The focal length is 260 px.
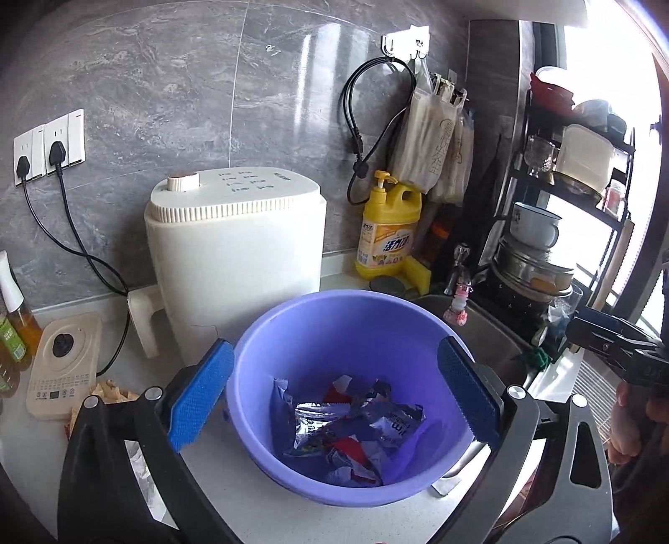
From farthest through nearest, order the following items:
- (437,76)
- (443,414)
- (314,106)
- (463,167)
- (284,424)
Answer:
(463,167) → (437,76) → (314,106) → (284,424) → (443,414)

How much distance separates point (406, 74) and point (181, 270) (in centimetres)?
57.1

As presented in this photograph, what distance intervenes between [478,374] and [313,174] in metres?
0.46

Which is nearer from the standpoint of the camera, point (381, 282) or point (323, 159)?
point (323, 159)

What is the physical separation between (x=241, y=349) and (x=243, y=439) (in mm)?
74

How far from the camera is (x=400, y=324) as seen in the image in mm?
246

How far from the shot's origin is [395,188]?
513mm

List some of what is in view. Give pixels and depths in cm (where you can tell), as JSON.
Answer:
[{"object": "white counter", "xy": [38, 444]}, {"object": "purple bucket", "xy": [347, 402], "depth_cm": 27.4}, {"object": "white appliance", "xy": [234, 255], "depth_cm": 21.4}]

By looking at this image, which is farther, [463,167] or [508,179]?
[463,167]

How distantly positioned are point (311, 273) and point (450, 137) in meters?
0.45

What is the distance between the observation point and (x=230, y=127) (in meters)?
0.34

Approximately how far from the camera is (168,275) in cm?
20.4

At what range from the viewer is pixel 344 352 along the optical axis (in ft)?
0.92

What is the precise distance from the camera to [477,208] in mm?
564

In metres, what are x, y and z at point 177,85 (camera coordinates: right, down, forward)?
(-0.238, -0.277, 0.261)

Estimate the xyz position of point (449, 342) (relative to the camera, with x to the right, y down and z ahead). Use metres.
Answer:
(0.049, 0.031, 0.098)

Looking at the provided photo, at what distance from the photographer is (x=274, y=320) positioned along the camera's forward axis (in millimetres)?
217

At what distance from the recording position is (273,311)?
22.1 centimetres
